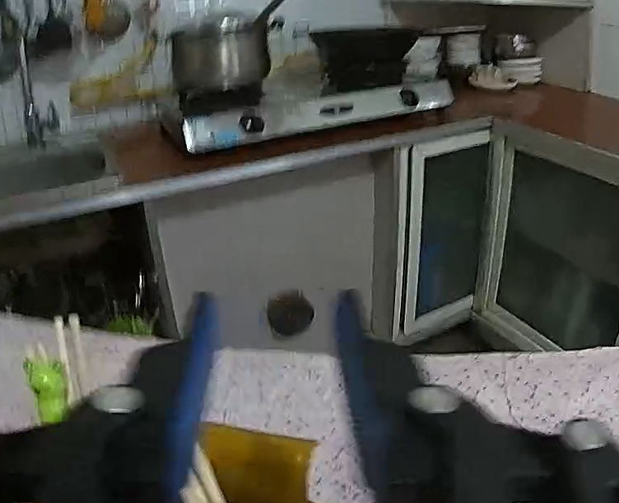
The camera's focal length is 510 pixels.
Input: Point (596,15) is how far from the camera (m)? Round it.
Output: Roughly 1.38 metres.
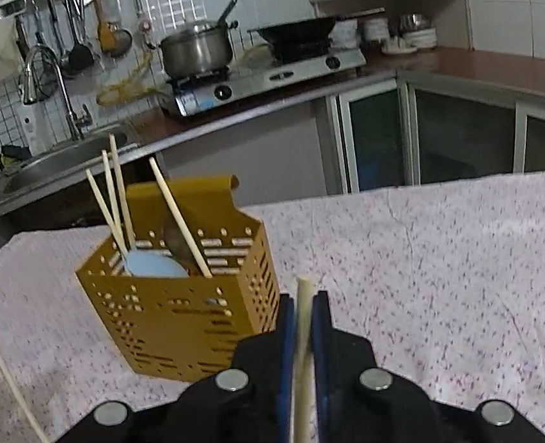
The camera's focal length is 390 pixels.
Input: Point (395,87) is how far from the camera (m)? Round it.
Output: Roughly 1.37 metres.
